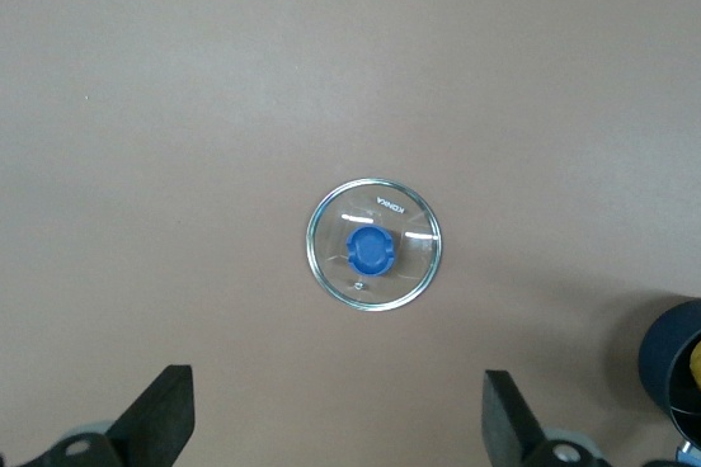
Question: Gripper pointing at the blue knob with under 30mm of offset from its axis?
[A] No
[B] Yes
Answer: B

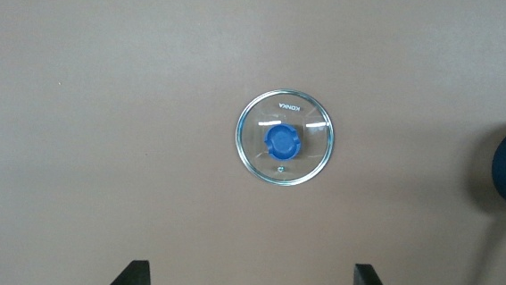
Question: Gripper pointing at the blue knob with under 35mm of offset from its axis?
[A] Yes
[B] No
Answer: B

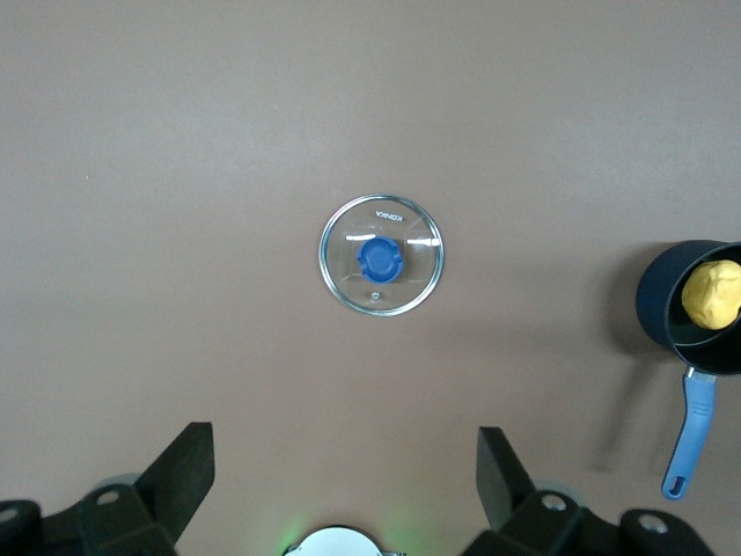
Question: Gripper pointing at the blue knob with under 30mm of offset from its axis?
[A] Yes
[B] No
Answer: B

